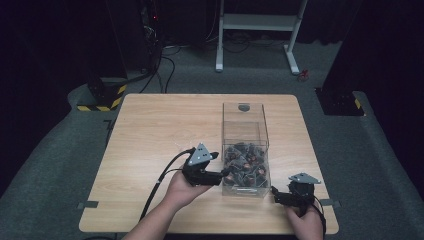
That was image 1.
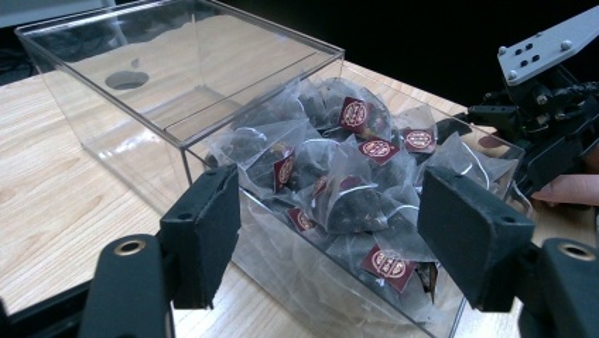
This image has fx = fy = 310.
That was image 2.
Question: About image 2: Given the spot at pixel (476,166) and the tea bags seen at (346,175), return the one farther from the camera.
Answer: the spot at pixel (476,166)

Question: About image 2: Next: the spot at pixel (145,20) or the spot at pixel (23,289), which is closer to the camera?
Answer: the spot at pixel (23,289)

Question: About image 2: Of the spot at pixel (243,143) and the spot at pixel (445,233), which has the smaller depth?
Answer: the spot at pixel (445,233)

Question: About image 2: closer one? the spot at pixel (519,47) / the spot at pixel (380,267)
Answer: the spot at pixel (380,267)

